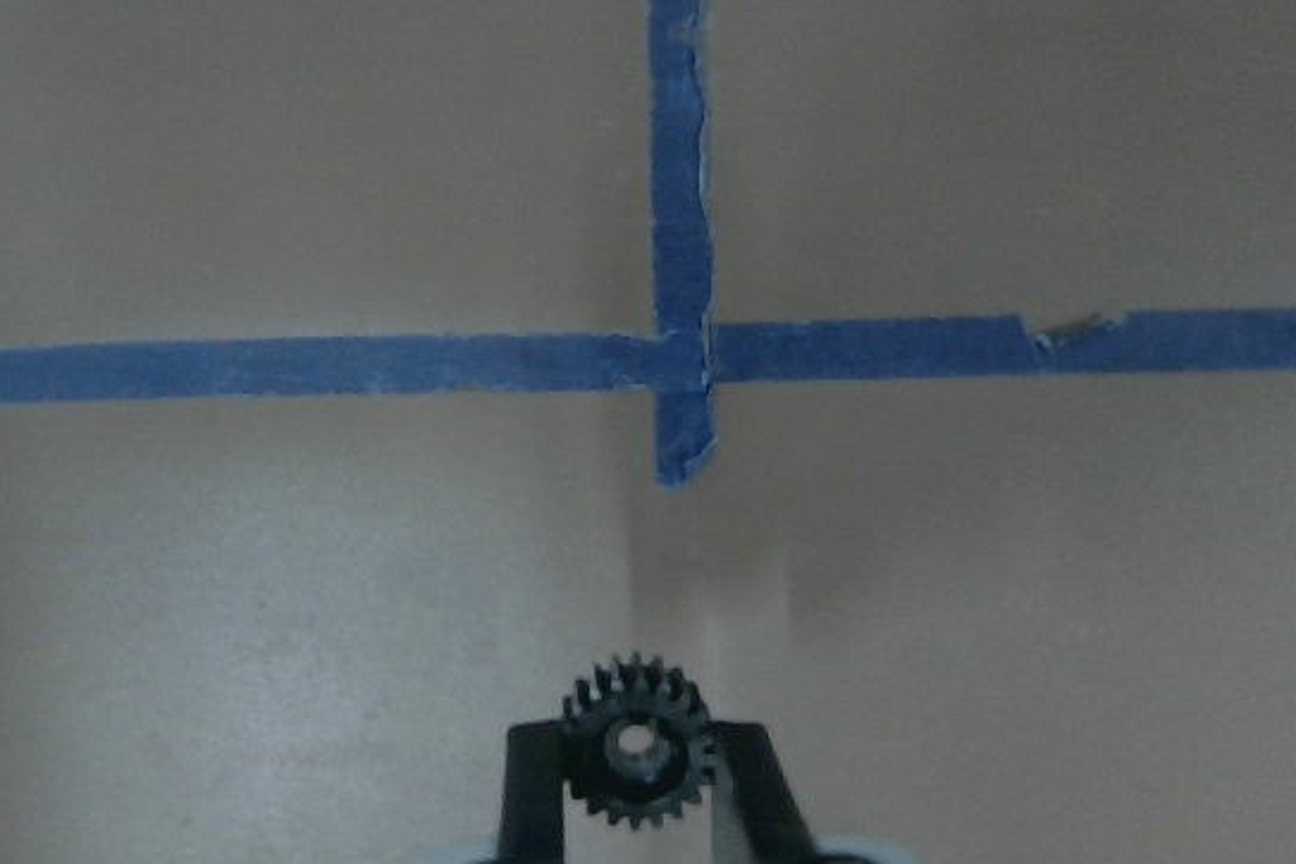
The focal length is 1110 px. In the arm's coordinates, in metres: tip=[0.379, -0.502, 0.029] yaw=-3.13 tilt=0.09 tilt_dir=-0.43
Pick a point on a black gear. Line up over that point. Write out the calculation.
Black gear: at (640, 753)
Where the gripper would land: (635, 793)
Error right in the image ≈ 0.001 m
Error up in the image ≈ 0.009 m
Image right, in the arm's axes = (cos(yaw), sin(yaw)) = (cos(-3.13), sin(-3.13)) = (-1.000, -0.012)
Image up, in the arm's axes = (-sin(yaw), cos(yaw)) = (0.012, -1.000)
Move = error right * image right + error up * image up = 0.001 * (-1.000, -0.012) + 0.009 * (0.012, -1.000) = (-0.001, -0.009) m
New position = tip + move = (0.379, -0.502) + (-0.001, -0.009) = (0.378, -0.511) m
Length of the move = sqrt((-0.001)^2 + (-0.009)^2) = 0.009 m
Lined up before the move (within 0.02 m)? 0.009 < 0.02, so yes
